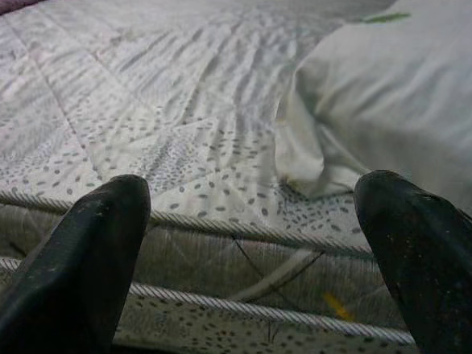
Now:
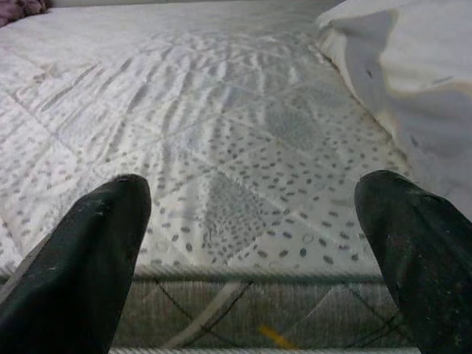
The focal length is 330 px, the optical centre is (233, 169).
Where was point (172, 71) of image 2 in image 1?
[242, 45]
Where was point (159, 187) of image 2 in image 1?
[235, 153]
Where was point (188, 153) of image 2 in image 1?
[261, 125]
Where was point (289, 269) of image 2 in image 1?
[361, 245]
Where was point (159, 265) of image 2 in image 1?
[236, 223]
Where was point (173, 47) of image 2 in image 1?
[242, 21]
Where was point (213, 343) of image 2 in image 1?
[276, 302]
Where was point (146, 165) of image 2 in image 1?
[221, 131]
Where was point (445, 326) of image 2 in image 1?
on the gripper
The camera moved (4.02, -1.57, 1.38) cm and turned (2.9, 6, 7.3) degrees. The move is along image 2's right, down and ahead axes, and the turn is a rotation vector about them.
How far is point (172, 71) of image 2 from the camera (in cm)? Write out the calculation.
Match in image 1: (242, 45)
Lens distortion: small
Corrected for the turn = (242, 45) rotated by (-2.9, -6, -7.3) degrees = (193, 65)
Disparity in x = 193 − 172 = 21 px
Pixels from centre = 193 − 233 = -40 px
Depth = (focal length × move right − pixels from centre × move ahead) / disparity = (330 × 4.02 − (-40) × 1.38) / 21 = (1326.6 − (-55.2)) / 21 = 1381.8 / 21 = 65.8 cm
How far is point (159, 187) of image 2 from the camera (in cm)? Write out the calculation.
Match in image 1: (235, 153)
Lens distortion: small
Corrected for the turn = (235, 153) rotated by (-2.9, -6, -7.3) degrees = (199, 172)
Disparity in x = 199 − 159 = 40 px
Pixels from centre = 199 − 233 = -34 px
Depth = (focal length × move right − pixels from centre × move ahead) / disparity = (330 × 4.02 − (-34) × 1.38) / 40 = (1326.6 − (-46.92)) / 40 = 1373.52 / 40 = 34.3 cm
